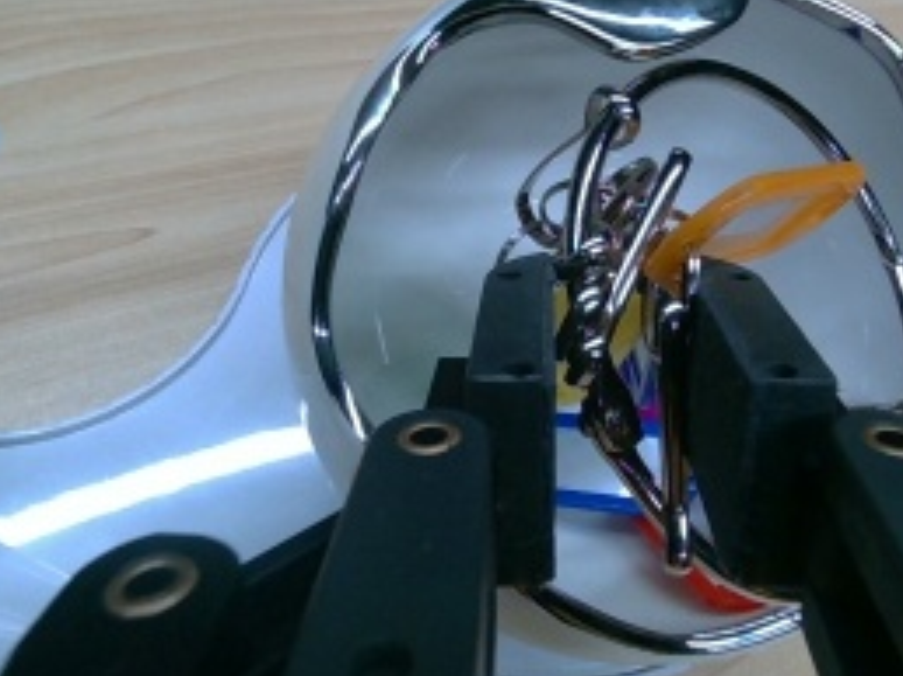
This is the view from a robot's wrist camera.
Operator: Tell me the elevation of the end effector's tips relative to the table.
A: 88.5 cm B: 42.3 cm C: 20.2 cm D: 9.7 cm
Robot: D
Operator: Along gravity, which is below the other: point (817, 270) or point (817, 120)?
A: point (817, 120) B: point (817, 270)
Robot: B
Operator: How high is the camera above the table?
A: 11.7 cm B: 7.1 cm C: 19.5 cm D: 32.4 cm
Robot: C
